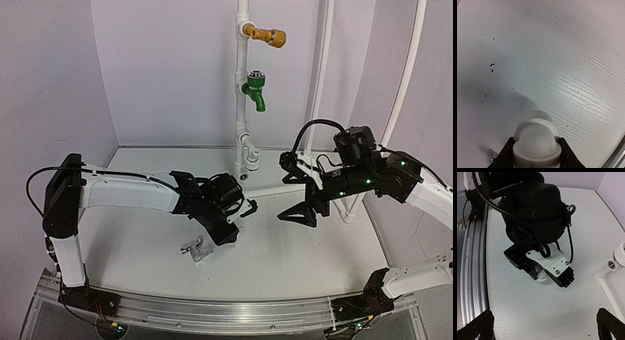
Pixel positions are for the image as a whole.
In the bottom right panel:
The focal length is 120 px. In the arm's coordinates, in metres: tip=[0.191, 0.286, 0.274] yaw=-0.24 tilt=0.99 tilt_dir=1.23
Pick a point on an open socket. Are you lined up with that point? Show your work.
Open socket: pixel (610, 264)
Spot straight below the gripper: (532, 318)
Gap right in the picture ≈ 0.196 m
Gap up in the picture ≈ 0.122 m
Picture right, in the arm's axes = (cos(yaw), sin(yaw)) = (cos(-0.24), sin(-0.24)) = (0.971, -0.238)
Picture up, in the arm's axes = (-sin(yaw), cos(yaw)) = (0.238, 0.971)
Move = gap right · picture right + gap up · picture up = 0.196 · (0.971, -0.238) + 0.122 · (0.238, 0.971) = (0.219, 0.072) m
New position = tip + move = (0.191, 0.286) + (0.219, 0.072) = (0.410, 0.358) m
Distance to move = √(0.219² + 0.072²) = 0.231 m
Lined up (within 0.02 m)? 0.231 ≥ 0.02, so no
